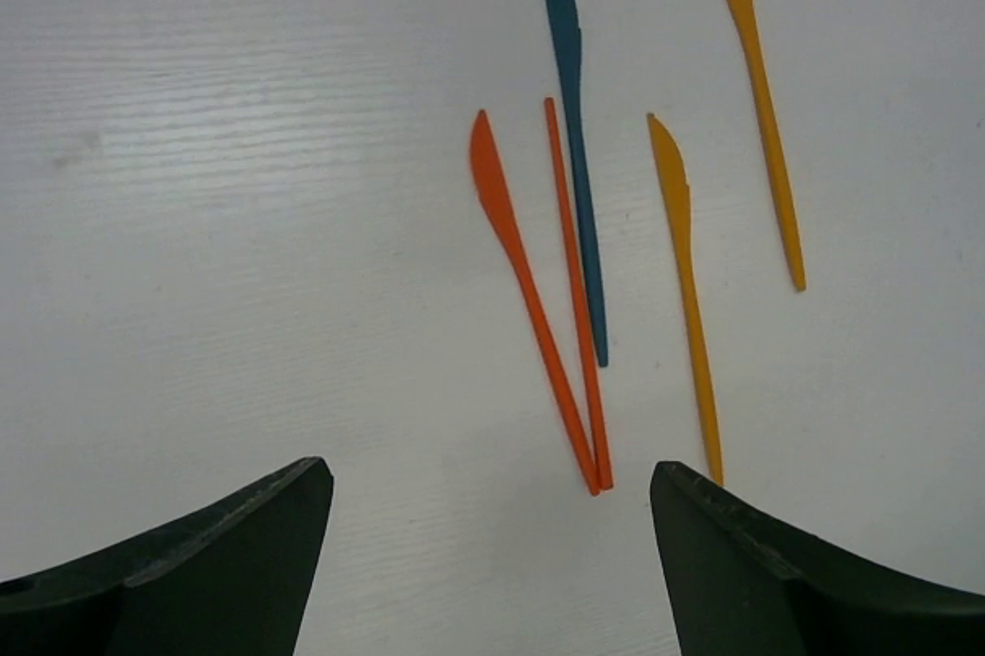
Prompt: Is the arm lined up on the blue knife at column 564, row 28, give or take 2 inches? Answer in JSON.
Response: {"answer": true}

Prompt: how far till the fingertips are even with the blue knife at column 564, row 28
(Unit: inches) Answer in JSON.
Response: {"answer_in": 9.0}

